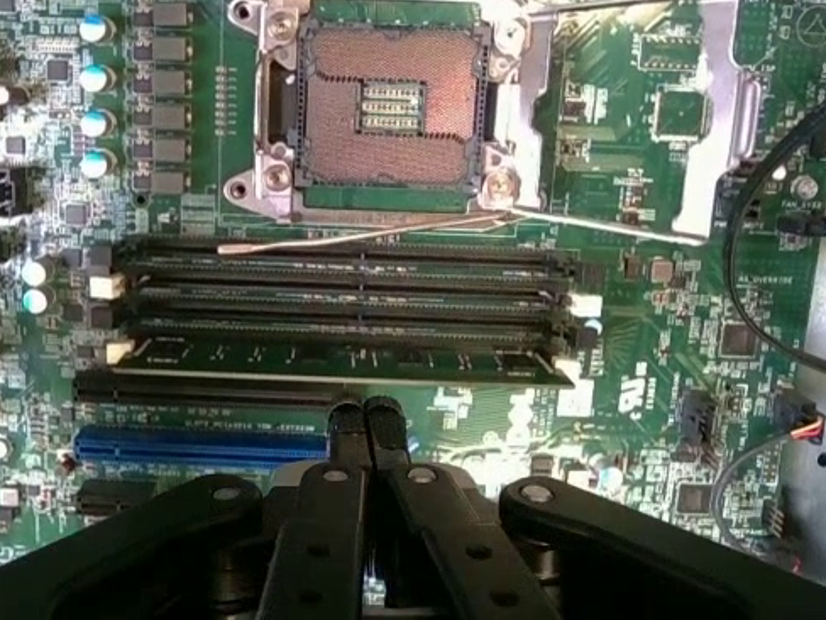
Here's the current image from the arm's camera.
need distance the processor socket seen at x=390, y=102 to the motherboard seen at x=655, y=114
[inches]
About 3.3in, straight-line.
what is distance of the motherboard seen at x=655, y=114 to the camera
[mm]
210mm or so.
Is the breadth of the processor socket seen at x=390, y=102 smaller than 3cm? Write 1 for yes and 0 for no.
0
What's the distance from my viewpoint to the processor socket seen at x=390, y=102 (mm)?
Somewhere near 210mm.
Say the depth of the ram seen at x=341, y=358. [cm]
That's 20.7cm.
